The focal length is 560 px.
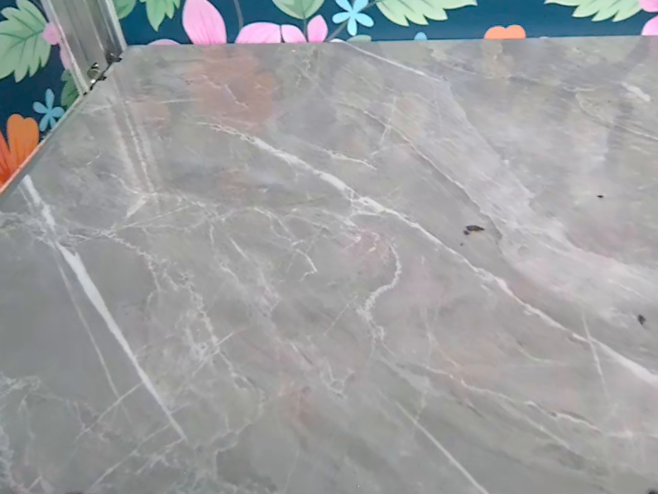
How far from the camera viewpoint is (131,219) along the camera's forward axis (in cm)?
30.7

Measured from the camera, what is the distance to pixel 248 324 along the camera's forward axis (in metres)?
0.25

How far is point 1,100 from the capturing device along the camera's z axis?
0.41m

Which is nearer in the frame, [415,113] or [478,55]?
[415,113]

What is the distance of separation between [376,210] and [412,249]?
33 mm

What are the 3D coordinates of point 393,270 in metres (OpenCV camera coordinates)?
(0.031, 0.010, 0.256)

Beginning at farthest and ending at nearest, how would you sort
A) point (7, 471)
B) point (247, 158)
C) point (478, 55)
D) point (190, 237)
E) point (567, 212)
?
point (478, 55), point (247, 158), point (190, 237), point (567, 212), point (7, 471)

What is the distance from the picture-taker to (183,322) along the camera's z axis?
252 mm

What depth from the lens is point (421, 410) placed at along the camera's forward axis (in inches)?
8.16

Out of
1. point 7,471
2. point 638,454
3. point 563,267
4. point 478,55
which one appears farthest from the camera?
point 478,55

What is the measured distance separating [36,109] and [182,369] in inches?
11.55

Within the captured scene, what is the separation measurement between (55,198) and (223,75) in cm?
14.5

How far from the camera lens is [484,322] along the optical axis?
0.755 feet

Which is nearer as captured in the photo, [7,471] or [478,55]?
[7,471]

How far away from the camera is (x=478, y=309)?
0.23 meters

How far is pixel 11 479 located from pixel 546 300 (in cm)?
21.2

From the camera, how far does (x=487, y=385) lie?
210 millimetres

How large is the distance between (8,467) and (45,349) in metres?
0.05

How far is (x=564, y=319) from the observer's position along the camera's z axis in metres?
0.23

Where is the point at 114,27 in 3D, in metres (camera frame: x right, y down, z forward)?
(-0.178, -0.174, 0.479)

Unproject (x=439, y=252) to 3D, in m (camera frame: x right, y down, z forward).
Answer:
(0.053, 0.002, 0.262)

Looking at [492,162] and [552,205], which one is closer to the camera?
[552,205]

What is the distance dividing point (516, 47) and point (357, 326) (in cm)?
26.9
